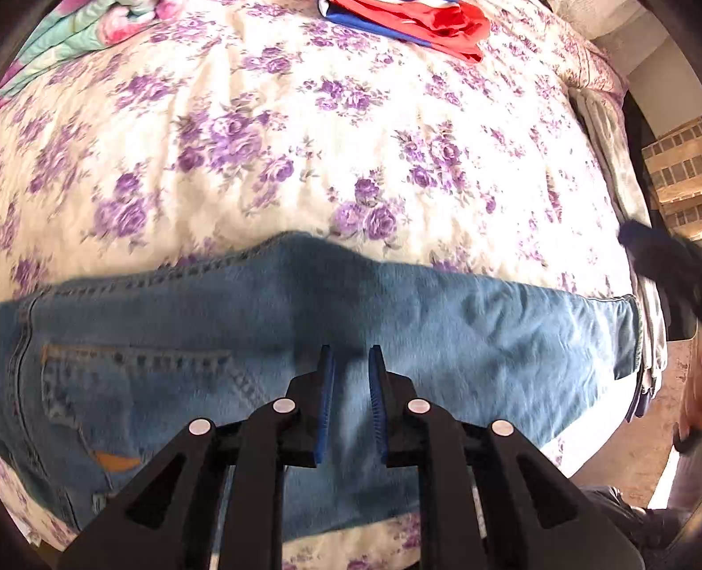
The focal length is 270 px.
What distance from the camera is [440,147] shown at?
0.190m

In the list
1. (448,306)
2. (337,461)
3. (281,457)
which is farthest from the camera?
(448,306)

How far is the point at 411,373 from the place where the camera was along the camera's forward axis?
144mm

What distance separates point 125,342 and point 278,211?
0.110 m

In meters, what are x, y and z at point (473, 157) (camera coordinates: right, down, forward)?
(0.106, -0.110, 0.198)

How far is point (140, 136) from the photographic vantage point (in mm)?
120

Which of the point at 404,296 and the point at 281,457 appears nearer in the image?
the point at 281,457

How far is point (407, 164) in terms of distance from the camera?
0.592 feet

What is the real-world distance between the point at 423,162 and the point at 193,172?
0.522ft

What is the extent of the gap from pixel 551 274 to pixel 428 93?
208 millimetres

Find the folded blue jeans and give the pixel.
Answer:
[272,333]

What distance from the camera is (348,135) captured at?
0.170 meters

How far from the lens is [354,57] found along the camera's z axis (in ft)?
0.594

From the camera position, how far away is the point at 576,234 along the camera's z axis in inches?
9.66

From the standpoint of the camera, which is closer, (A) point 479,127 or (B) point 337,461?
(B) point 337,461

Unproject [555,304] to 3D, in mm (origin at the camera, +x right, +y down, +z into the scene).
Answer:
(188, 18, 197)

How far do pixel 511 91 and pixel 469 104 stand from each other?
12.6 cm

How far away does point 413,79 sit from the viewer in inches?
7.66
